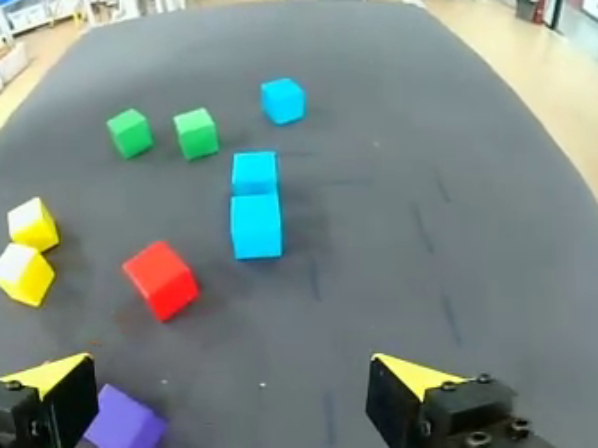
Would a block dropped immediately to the image-right of the blue cube located at (256, 215) crowd the space between the blue cube located at (256, 215) and the purple cube located at (124, 429)?
no
If a horizontal line sweeps up the photo from its bottom edge, which would it touch first, the green cube located at (129, 129) or the blue cube located at (256, 215)?
the blue cube
Which way would a fan aimed from the purple cube located at (124, 429) at the blue cube located at (256, 215) push the air, left or right as seen by the camera?
right
If each object's y is its pixel distance from the top edge of the image, which is nearer zero, the yellow cube located at (22, 272) or the green cube located at (129, 129)?
the green cube
Which way, left or right in the camera's view, would the green cube located at (129, 129) move if kicked on the side turned away from the yellow cube located at (22, 272)?
left
To carry something from the yellow cube located at (22, 272) over to the green cube located at (129, 129), which direction in the camera image does the arm travel, right or left?
right
